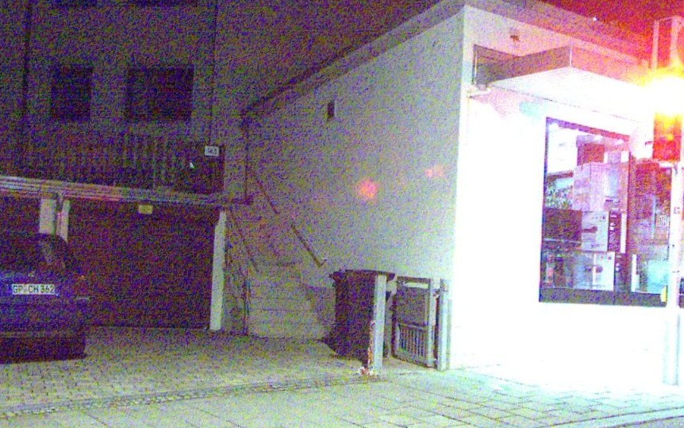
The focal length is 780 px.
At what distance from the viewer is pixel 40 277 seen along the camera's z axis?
7778 millimetres

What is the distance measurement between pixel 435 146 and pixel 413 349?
2.33m

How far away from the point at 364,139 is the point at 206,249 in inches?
149

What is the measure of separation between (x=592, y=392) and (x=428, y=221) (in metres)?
2.68

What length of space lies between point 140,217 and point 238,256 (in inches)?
83.4

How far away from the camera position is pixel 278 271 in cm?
1343

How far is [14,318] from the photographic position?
24.6ft

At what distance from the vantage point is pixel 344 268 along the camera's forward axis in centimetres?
998

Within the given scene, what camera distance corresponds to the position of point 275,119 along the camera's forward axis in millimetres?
14995

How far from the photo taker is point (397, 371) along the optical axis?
8504 millimetres

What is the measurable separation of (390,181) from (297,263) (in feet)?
11.0

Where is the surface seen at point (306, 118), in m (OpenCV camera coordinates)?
(-0.63, -1.56, 13.50)

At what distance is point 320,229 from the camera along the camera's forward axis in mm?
12698

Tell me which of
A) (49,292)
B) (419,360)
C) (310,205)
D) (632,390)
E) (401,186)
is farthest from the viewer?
(310,205)

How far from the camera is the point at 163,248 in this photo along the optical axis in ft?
43.2

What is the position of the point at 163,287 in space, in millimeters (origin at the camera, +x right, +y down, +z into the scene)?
(-3082, 1222, 13153)

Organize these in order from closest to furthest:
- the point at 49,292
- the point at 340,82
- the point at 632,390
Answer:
the point at 49,292
the point at 632,390
the point at 340,82

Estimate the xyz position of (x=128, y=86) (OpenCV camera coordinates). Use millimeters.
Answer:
(-5215, -2991, 18589)

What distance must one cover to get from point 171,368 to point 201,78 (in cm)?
1128

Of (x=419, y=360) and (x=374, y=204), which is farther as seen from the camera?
(x=374, y=204)

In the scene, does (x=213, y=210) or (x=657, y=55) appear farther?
(x=213, y=210)

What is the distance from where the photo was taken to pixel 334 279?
10144mm

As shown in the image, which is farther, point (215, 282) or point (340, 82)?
point (215, 282)
